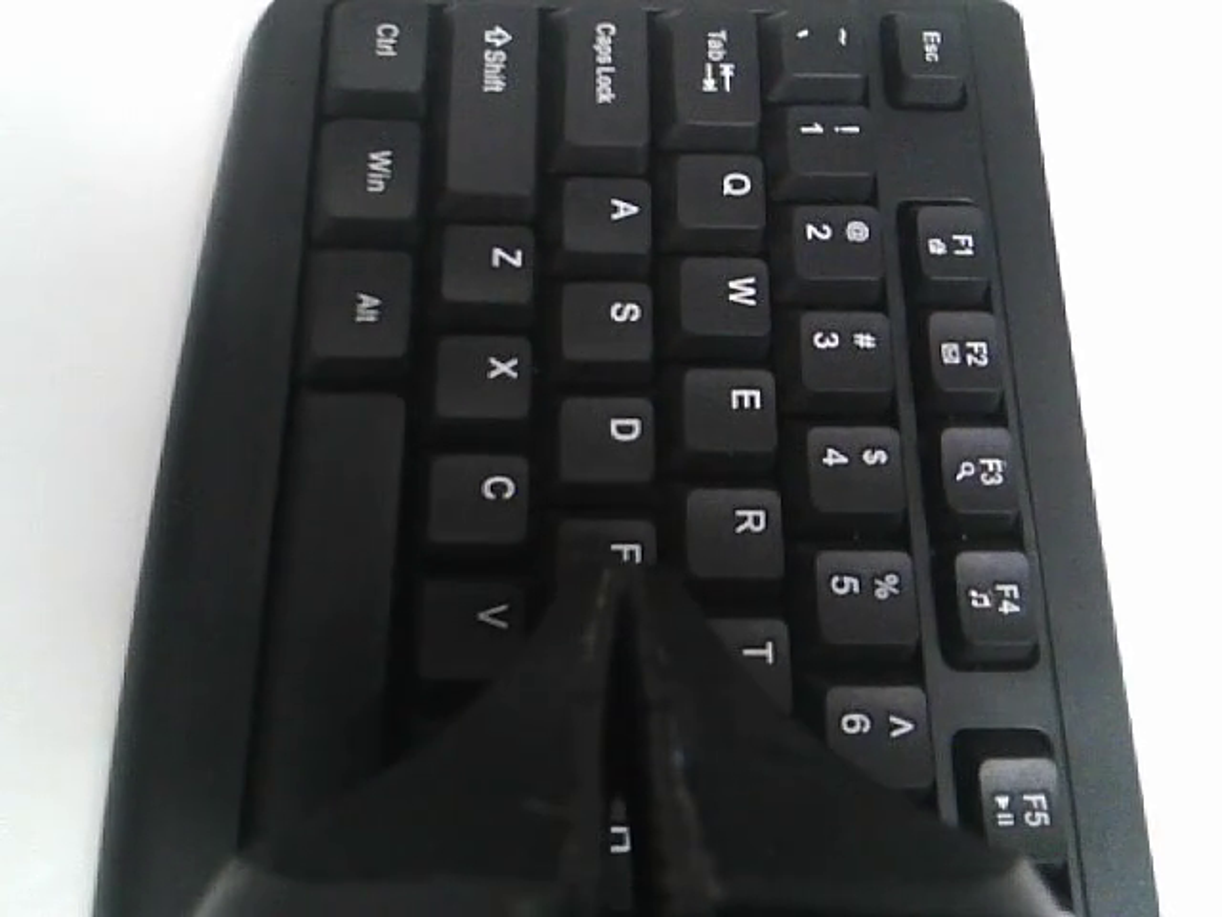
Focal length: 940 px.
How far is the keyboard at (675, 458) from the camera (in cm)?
14.7
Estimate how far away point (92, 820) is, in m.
0.141
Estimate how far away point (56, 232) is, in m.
0.169
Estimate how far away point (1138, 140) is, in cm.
18.6
